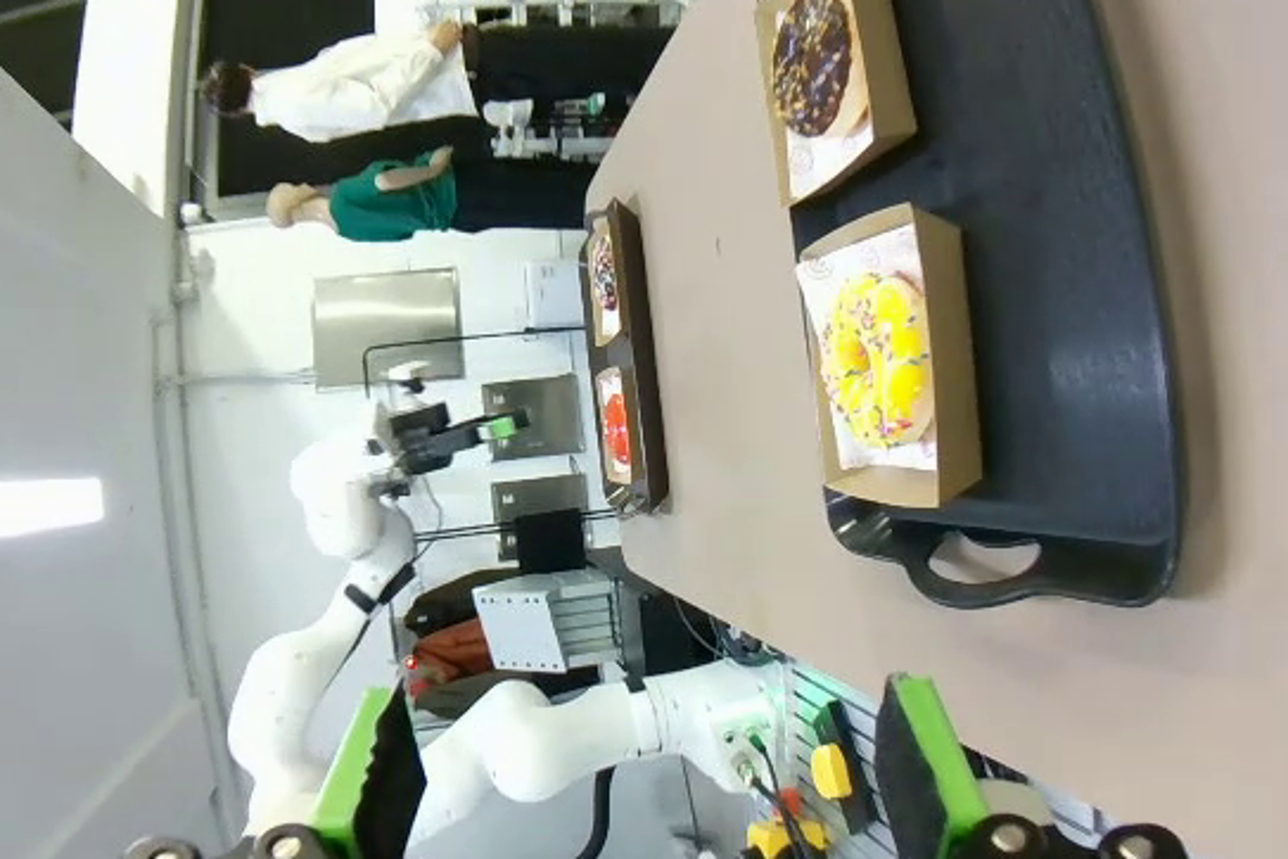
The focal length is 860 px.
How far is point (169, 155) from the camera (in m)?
3.627
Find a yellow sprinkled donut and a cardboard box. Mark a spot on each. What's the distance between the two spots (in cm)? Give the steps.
Yellow sprinkled donut: at (876, 364), depth ≈ 43.0 cm
Cardboard box: at (940, 240), depth ≈ 38.6 cm
Gap across the image ≈ 6.0 cm
Depth gap = 43.0 - 38.6 = 4.4 cm
Total distance = √(gap across the image² + depth gap²) = √(6.0² + 4.4²) = 7.4 cm
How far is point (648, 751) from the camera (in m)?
1.104
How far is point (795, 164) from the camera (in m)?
0.499
